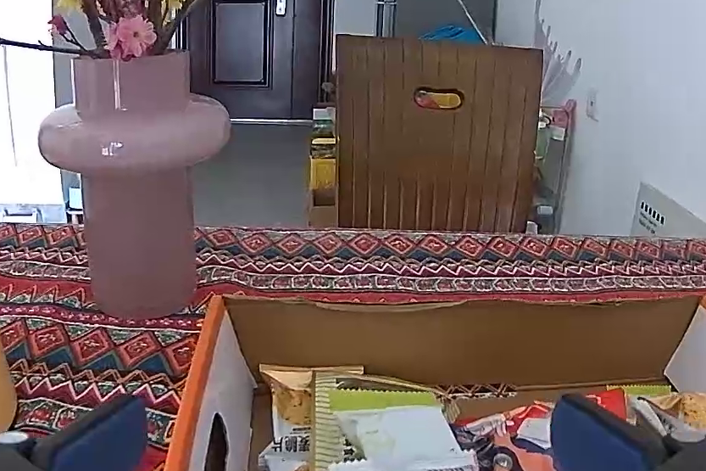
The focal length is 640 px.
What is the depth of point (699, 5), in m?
1.225
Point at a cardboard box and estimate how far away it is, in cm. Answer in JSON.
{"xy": [549, 350], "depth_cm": 39.0}
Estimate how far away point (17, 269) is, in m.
0.536
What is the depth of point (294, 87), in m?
4.645
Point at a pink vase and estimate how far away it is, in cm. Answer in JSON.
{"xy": [135, 131], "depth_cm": 41.4}
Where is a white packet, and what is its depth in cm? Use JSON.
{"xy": [403, 434], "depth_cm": 27.8}
